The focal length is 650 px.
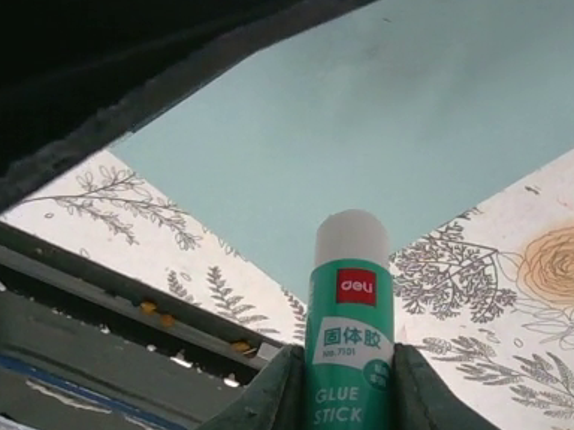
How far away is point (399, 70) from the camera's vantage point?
0.192 m

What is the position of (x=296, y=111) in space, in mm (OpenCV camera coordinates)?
(4, -32, 209)

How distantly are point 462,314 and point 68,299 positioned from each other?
7.08 inches

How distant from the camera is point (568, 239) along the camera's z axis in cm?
21.6

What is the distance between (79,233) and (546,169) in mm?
180

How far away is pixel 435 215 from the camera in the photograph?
0.223 m

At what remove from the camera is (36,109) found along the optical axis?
0.065 m

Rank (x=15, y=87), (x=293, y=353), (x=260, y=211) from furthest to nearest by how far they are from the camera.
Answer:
(x=260, y=211), (x=293, y=353), (x=15, y=87)

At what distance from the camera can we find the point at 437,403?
99mm

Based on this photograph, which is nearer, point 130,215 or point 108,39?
point 108,39

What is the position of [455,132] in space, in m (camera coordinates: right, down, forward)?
(0.053, -0.026, 0.201)

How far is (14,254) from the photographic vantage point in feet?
0.960

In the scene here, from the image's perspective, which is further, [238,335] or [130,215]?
[238,335]

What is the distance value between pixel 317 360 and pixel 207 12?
0.077 meters

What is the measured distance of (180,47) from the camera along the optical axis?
7.1 centimetres

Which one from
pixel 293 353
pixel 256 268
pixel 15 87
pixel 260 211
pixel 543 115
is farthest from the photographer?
pixel 256 268

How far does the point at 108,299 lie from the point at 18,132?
0.247m

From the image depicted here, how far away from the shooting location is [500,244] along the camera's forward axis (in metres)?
0.225

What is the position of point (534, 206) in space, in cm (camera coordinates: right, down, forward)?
(8.3, -0.3, 21.1)

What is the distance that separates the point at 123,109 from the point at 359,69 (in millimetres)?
136

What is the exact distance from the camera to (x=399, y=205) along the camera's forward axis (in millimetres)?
223

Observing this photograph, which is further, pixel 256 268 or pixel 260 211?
pixel 256 268

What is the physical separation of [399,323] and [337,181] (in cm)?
7.4
